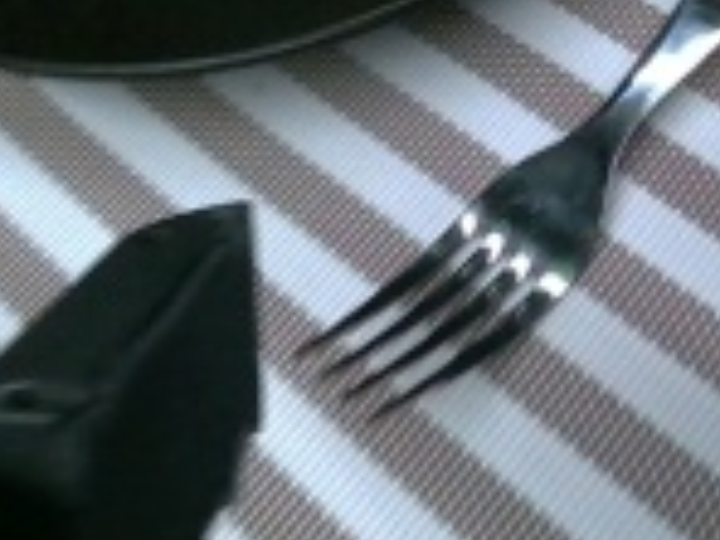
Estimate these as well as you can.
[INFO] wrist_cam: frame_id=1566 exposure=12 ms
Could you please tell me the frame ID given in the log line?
The frame ID in the log line is 1566.
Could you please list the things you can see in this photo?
A fork, a striped cloth or mat, a dark rounded object and a black gripper finger.
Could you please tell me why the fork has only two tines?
Actually, it has four tines.
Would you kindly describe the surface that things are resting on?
It is a woven-looking surface with brownish and white stripes.
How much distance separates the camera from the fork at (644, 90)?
0.195 metres
